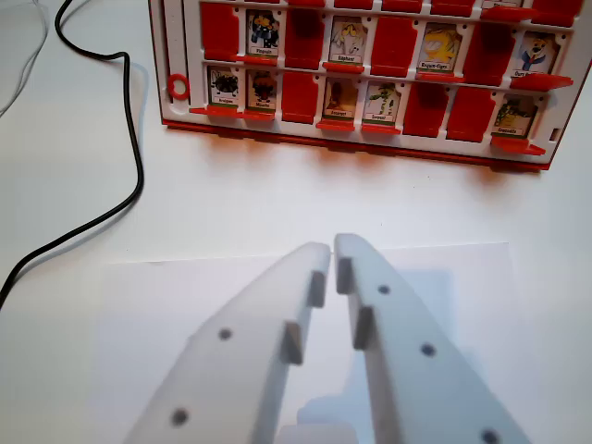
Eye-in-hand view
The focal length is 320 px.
Please report the distance between the lens and point (23, 31). Measure in m. Number only.
0.337

please estimate depth for point (544, 18)
Measure in m. Number only.
0.196

How far into the scene is point (424, 354), counting from the camera? Measure in m. Number only.
0.060

Which lies at a shorter distance from the camera: point (533, 206) or point (557, 417)?
point (557, 417)

